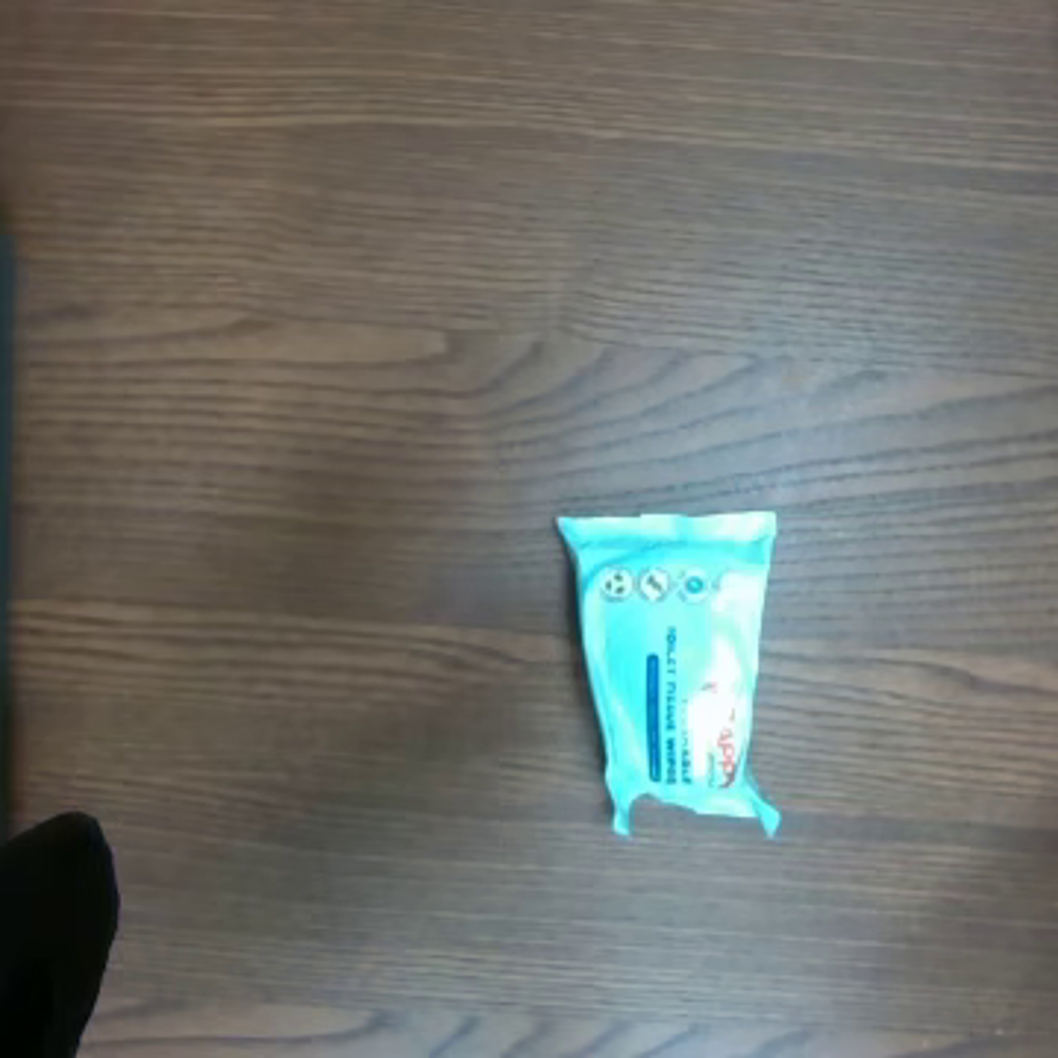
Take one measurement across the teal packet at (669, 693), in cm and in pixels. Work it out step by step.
Actual size: about 11.5 cm
Opposite edges: (666, 514), (672, 802)
Apparent size = sqrt((672 - 666)^2 + (802 - 514)^2) = 288 px
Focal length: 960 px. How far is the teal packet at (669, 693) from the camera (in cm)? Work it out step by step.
Depth = focal length * actual size / apparent size = 960 * 11.5 / 288 = 38.3 cm
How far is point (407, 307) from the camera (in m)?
0.40
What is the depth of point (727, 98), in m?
0.41
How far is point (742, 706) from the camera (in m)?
0.37
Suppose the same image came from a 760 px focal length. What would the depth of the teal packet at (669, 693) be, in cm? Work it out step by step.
Depth = focal length * actual size / apparent size = 760 * 11.5 / 288 = 30.3 cm
